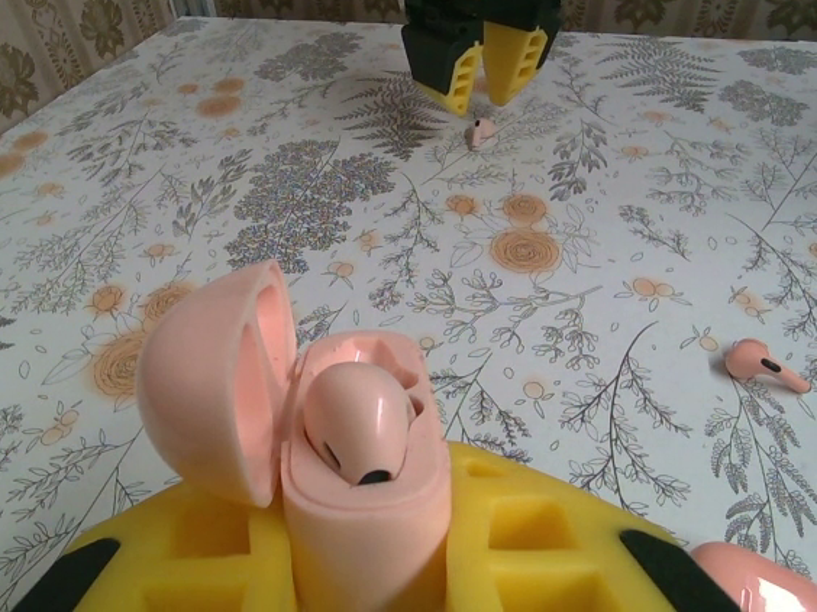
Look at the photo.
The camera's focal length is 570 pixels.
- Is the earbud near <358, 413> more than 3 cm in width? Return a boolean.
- false
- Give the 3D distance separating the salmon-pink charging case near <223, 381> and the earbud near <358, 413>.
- 1.6 cm
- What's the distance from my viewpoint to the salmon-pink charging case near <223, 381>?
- 5.9 cm
